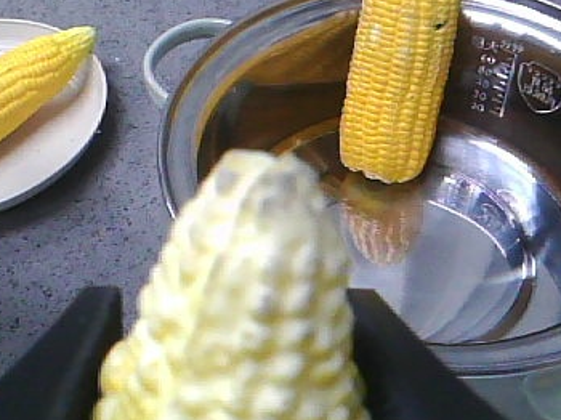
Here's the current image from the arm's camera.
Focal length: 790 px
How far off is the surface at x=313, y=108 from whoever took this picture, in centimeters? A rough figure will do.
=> 45 cm
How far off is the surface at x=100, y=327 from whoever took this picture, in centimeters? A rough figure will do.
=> 10 cm
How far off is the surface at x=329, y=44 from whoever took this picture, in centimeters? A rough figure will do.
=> 43 cm
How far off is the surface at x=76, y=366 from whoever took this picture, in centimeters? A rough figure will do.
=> 9 cm
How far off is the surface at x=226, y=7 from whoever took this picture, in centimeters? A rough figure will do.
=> 63 cm
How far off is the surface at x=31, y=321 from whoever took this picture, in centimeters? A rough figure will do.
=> 44 cm
